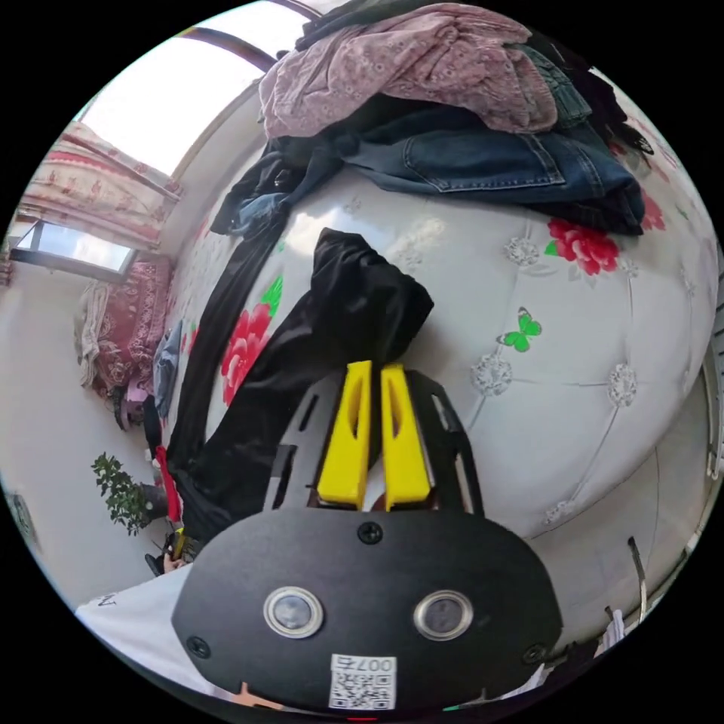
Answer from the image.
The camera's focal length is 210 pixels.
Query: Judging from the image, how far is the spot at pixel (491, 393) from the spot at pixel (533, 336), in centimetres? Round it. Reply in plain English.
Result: The direct distance between the spot at pixel (491, 393) and the spot at pixel (533, 336) works out to 6 cm.
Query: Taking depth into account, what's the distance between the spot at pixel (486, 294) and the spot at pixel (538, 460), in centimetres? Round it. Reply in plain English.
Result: Going straight from the spot at pixel (486, 294) to the spot at pixel (538, 460) covers 15 cm.
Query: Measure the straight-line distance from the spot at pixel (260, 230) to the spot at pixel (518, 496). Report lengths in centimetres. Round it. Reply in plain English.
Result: The distance separating the spot at pixel (260, 230) and the spot at pixel (518, 496) is roughly 58 cm.
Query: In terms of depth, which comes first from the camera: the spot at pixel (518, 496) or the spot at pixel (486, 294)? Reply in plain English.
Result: Checking the spot at pixel (518, 496) against the spot at pixel (486, 294), the one with less depth is the spot at pixel (518, 496).
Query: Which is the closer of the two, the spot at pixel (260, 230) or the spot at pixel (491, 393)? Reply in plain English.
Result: Looking at the spot at pixel (260, 230) and the spot at pixel (491, 393), the camera sits closer to the spot at pixel (491, 393).
